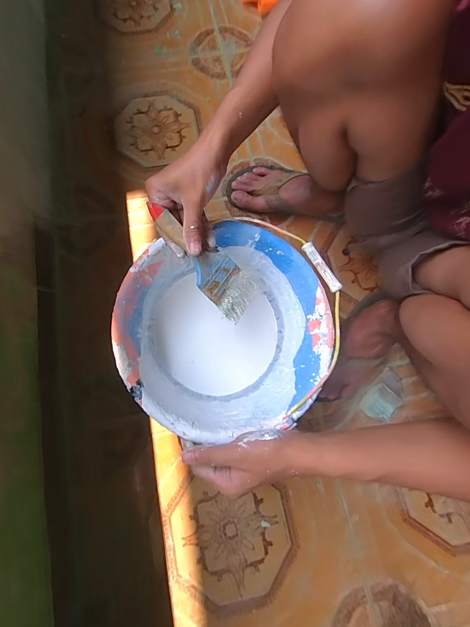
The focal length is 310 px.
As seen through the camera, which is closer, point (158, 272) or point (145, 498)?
point (158, 272)

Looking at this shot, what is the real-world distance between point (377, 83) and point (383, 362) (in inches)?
19.72

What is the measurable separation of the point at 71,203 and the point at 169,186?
388mm

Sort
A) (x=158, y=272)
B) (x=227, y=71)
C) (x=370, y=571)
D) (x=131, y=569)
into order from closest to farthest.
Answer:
1. (x=158, y=272)
2. (x=131, y=569)
3. (x=370, y=571)
4. (x=227, y=71)

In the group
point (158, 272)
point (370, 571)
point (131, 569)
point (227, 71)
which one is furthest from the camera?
point (227, 71)

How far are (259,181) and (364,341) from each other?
365 millimetres

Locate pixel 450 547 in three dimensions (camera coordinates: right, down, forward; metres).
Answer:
(0.346, 0.371, 0.640)

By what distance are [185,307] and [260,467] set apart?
27.9 centimetres

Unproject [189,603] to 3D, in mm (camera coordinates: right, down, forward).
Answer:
(-82, 444, 568)

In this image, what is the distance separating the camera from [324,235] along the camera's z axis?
2.211 feet

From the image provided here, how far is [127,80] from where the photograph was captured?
64.5cm

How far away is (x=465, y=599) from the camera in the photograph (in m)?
0.637

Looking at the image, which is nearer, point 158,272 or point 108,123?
point 158,272

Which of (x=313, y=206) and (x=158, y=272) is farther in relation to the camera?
(x=313, y=206)

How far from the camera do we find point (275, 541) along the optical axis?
1.968 feet

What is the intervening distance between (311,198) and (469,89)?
1.195 feet

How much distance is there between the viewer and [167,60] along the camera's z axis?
65.7 cm

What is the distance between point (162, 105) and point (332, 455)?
74.9cm

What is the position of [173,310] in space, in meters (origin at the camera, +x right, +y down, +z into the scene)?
(-0.112, -0.013, 0.544)

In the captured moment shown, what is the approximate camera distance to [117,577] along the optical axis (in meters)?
0.551

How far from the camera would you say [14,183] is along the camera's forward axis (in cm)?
46.5

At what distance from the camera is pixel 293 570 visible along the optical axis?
23.42 inches

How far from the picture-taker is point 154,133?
0.649m
